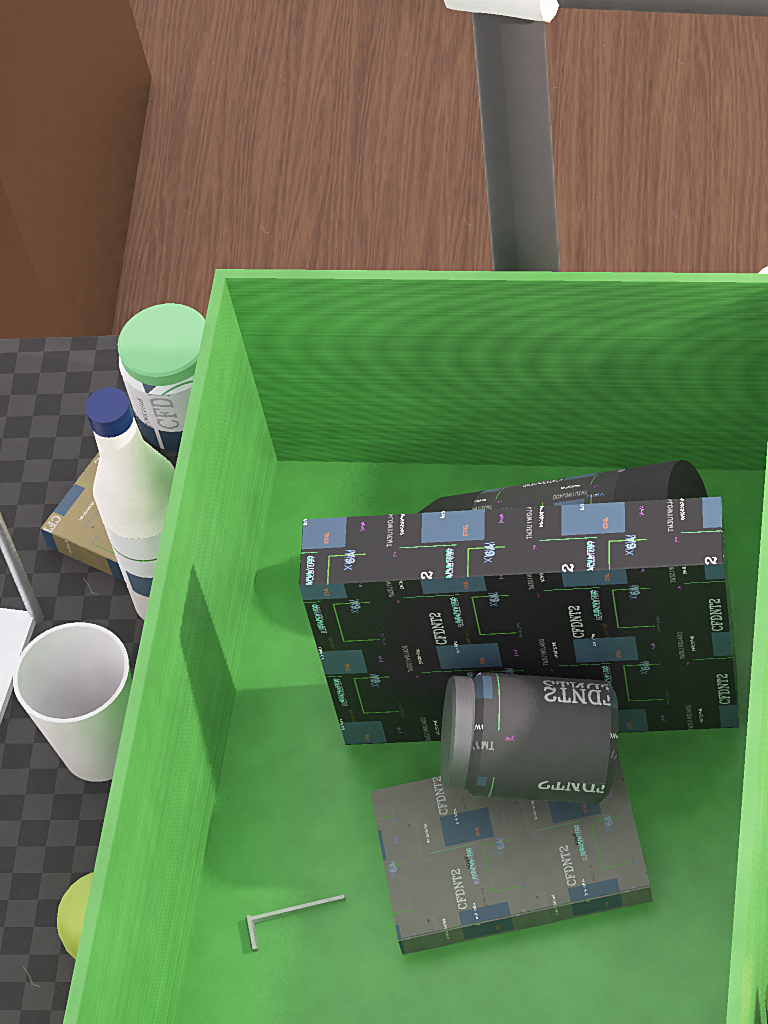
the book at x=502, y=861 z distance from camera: 2.10 m
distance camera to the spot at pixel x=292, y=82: 3.80 m
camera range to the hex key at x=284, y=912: 2.12 m
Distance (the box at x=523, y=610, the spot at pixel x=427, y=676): 0.10 m
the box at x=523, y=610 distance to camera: 2.05 m
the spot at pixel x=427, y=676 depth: 2.12 m
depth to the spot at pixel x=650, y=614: 2.05 m
